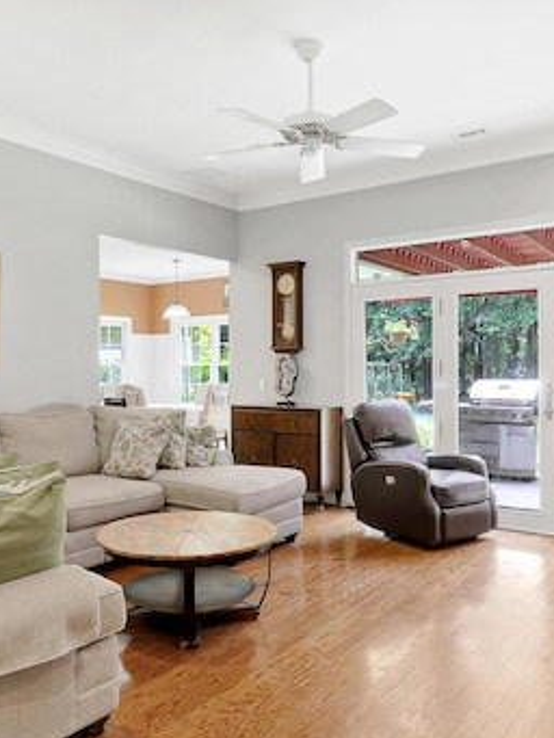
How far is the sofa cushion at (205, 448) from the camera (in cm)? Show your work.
Opposite edges: (203, 424), (203, 467)
Physical span ≈ 32.2 cm
Span in pixels = 467 - 424 = 43 px
Focal length ≈ 660 px
Depth = focal length · physical span / span in pixels = 660 · 32.2 / 43 = 494.2 cm
